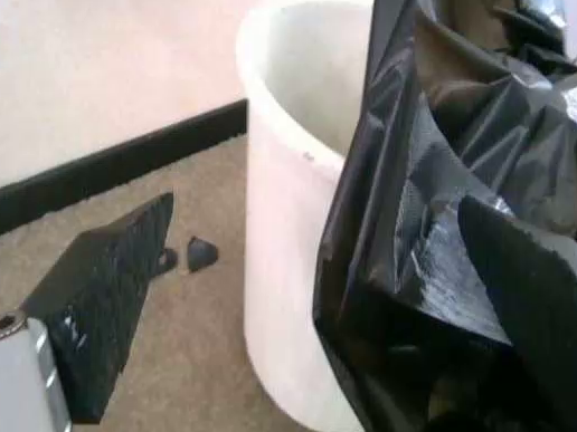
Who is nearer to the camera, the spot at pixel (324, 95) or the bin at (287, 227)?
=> bin at (287, 227)
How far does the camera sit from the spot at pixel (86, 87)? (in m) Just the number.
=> 0.452
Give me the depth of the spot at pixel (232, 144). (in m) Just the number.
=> 0.644
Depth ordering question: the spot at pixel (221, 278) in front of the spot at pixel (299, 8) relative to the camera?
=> No.
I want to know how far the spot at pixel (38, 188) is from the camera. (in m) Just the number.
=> 0.462
